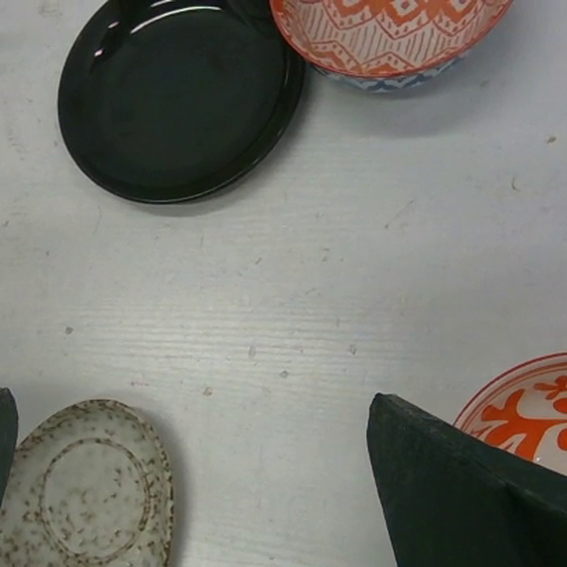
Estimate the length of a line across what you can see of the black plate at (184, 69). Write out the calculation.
Physical span ≈ 14.6 cm
Opposite edges: (58, 101), (298, 101)
Span in pixels = 298 − 58 = 240 px
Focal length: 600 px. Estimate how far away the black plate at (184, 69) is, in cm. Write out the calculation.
Distance from the camera = focal length × physical span ÷ span in pixels = 600 × 14.6 ÷ 240 = 36.5 cm
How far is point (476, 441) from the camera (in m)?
0.107
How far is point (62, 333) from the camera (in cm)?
36.2
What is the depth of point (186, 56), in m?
0.362
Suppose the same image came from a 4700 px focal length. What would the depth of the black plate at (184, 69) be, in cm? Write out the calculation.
Distance from the camera = focal length × physical span ÷ span in pixels = 4700 × 14.6 ÷ 240 = 285.9 cm
